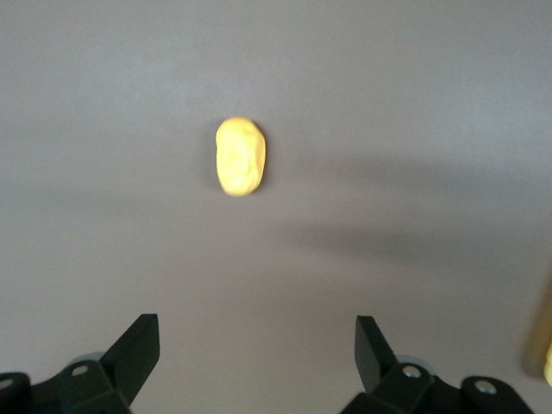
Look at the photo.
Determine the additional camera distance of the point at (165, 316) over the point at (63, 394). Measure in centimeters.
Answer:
38.4
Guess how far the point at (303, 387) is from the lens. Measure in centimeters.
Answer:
49.3
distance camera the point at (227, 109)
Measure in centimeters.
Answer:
40.4
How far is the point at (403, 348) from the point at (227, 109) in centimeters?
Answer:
40.2
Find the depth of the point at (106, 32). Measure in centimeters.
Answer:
39.0
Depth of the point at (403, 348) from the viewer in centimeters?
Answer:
46.9
